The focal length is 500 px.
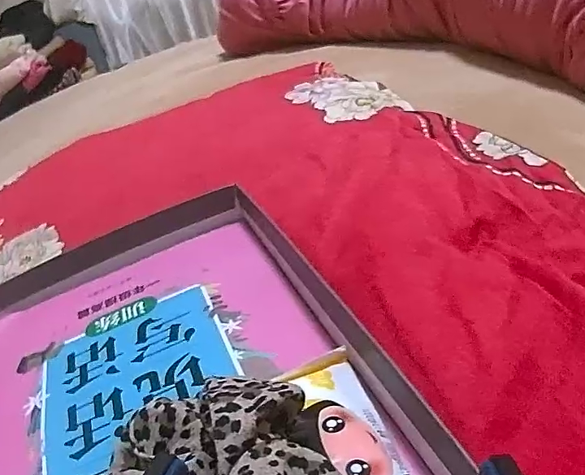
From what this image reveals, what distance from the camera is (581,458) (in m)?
0.152

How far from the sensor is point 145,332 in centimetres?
28.4

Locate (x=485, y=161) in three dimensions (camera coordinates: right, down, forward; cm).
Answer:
(14.7, -6.3, 36.7)

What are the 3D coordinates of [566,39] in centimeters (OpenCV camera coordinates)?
(30.2, -24.3, 48.4)

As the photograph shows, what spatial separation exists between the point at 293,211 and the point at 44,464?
241 mm

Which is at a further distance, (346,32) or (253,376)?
(346,32)

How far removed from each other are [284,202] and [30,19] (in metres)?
2.567

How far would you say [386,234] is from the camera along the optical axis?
0.974 feet

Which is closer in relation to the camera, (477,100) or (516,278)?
(516,278)

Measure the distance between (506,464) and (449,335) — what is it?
0.408 feet

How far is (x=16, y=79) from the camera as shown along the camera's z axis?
5.437 ft

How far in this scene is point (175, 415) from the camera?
17.1 centimetres

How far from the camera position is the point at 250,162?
1.596 ft

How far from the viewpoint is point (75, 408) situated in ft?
0.786

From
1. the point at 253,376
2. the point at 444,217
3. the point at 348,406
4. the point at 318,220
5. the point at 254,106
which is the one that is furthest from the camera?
the point at 254,106

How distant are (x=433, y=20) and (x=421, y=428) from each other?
78.4cm

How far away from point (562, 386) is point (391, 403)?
74 millimetres

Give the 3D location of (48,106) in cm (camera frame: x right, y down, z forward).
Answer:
(-76.2, -43.6, 141.2)

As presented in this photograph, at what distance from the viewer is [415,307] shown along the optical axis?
237 mm

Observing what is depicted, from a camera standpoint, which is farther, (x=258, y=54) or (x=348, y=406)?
(x=258, y=54)

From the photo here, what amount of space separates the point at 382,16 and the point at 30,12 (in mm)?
2284

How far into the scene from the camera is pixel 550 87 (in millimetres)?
541

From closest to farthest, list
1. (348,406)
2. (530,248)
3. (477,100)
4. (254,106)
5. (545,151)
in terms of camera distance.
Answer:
(348,406), (530,248), (545,151), (477,100), (254,106)
